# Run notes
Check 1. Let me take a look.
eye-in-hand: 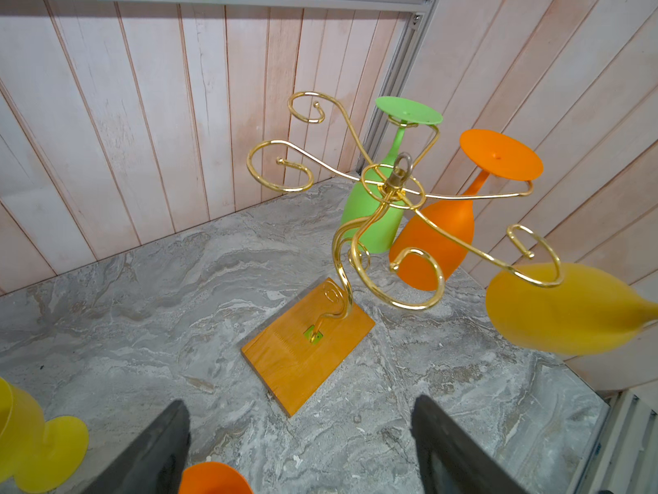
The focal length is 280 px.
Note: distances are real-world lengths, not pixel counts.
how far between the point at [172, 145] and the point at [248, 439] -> Just about 17.8 in.
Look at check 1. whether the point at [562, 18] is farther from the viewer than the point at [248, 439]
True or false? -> true
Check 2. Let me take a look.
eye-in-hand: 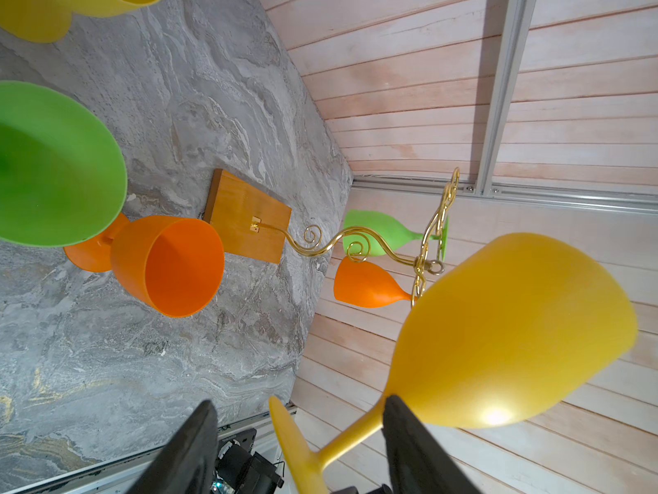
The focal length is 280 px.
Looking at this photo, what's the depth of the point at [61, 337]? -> It's 11.0 in away.
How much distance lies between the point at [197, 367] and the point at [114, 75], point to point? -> Approximately 16.6 in.
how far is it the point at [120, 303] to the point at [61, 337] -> approx 2.6 in
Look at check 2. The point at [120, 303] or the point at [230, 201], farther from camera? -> It would be the point at [230, 201].
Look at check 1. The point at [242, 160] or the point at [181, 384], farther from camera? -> The point at [242, 160] is the farther one.
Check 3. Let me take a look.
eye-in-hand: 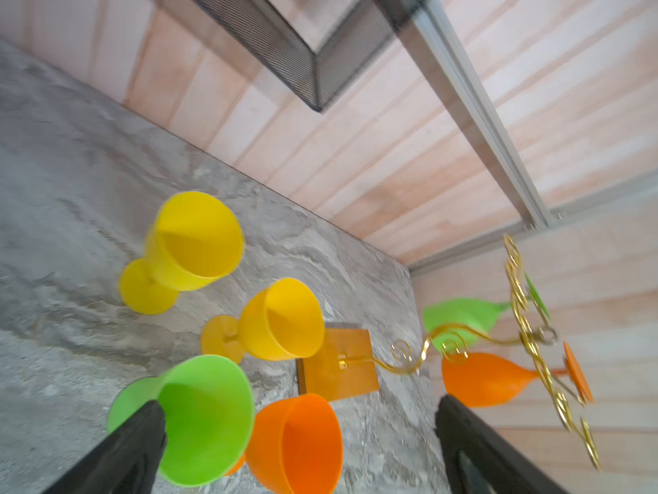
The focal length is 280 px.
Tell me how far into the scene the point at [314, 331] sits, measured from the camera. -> Estimated at 12.9 in.
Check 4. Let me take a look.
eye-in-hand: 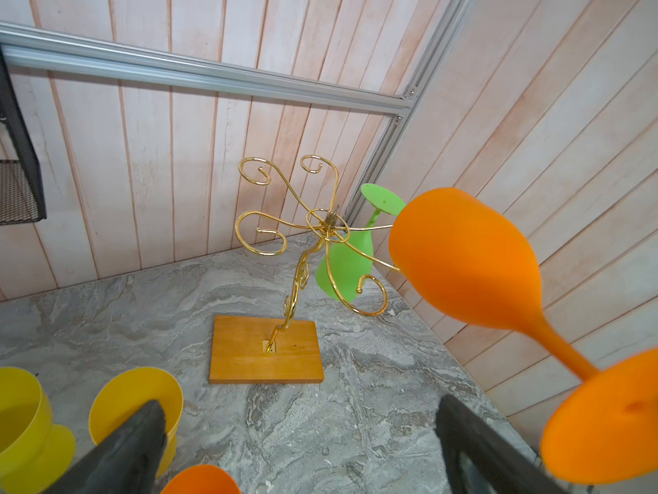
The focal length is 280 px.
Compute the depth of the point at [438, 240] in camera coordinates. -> The point at [438, 240] sits about 8.4 in away.
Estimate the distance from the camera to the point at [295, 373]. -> Depth: 20.1 in.
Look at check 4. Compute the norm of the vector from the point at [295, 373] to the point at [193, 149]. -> They're about 17.0 in apart.
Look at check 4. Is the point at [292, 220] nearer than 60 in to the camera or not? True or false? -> true
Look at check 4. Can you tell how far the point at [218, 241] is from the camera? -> I'd estimate 26.2 in.
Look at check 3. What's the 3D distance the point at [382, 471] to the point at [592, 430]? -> Somewhere around 18.7 in.
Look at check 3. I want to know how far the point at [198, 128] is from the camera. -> Estimated at 18.9 in.
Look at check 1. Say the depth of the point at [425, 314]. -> Estimated at 22.8 in.
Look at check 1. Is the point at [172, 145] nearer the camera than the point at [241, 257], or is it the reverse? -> Going with the point at [172, 145].
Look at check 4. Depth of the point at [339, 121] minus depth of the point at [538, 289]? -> Roughly 19.8 in.
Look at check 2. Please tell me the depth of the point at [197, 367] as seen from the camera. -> Looks like 18.5 in.
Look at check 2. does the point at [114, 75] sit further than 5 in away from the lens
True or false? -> true
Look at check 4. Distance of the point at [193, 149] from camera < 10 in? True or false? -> false
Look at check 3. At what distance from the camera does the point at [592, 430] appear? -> It's about 25.7 in away.
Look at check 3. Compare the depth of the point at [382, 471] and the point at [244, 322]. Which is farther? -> The point at [382, 471] is the more distant one.
